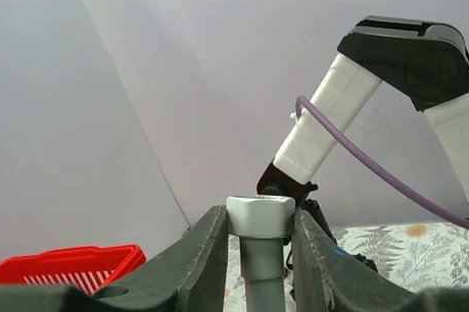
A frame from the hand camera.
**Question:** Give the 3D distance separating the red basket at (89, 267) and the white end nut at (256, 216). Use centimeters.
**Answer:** About 54.8 cm.

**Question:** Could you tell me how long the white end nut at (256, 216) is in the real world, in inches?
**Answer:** Somewhere around 0.8 in.

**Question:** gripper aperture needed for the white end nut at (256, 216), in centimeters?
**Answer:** That'd be about 1.4 cm.

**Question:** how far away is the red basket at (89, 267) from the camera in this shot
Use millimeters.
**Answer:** About 596 mm from the camera.

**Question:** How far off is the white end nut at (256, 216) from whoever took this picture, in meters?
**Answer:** Looks like 0.132 m.

